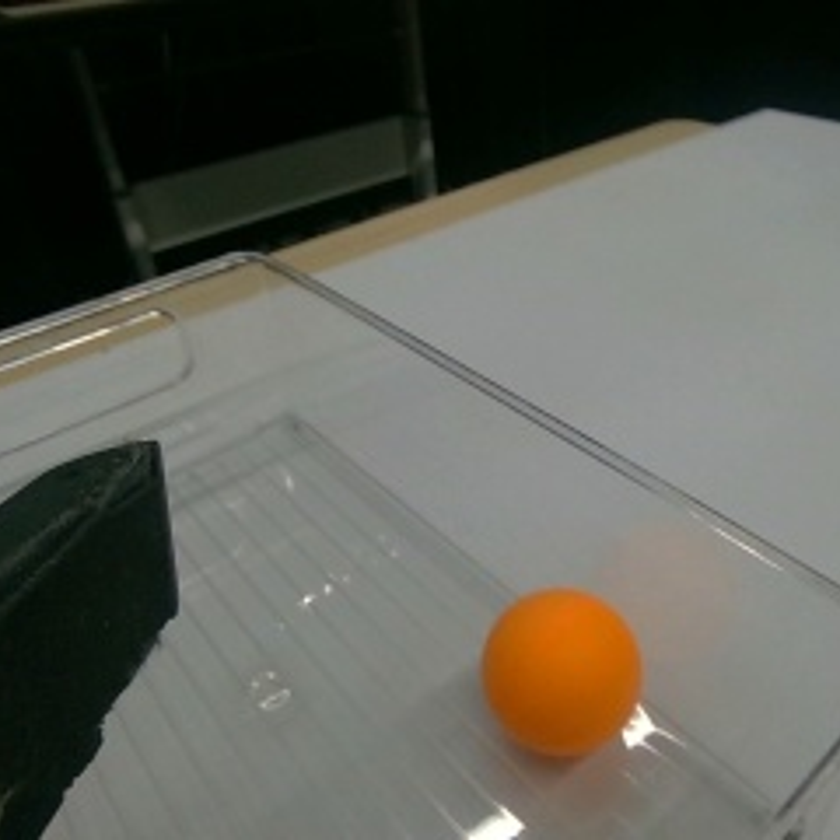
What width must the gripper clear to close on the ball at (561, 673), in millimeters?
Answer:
Best guess: 40 mm.
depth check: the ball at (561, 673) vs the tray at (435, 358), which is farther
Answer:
The tray sits farther back.
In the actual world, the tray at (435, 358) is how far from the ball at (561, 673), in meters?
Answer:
~0.095 m
